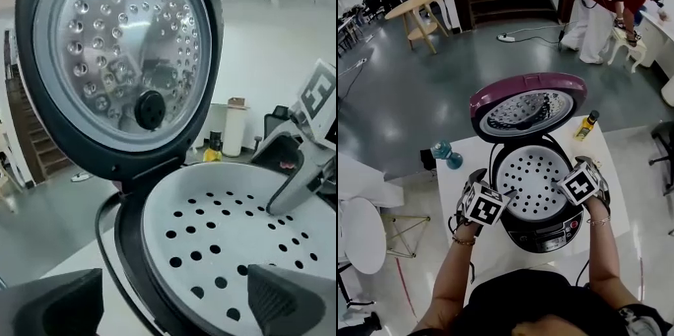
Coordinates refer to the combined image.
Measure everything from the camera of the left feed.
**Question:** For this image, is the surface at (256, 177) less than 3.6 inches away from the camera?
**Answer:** no

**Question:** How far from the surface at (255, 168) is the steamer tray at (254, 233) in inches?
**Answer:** 5.0 inches

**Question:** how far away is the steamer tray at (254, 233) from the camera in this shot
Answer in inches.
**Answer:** 4.8 inches

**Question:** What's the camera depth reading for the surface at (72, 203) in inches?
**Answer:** 50.5 inches

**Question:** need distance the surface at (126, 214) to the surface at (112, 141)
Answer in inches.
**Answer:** 2.9 inches

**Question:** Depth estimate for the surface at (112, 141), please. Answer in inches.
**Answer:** 5.6 inches

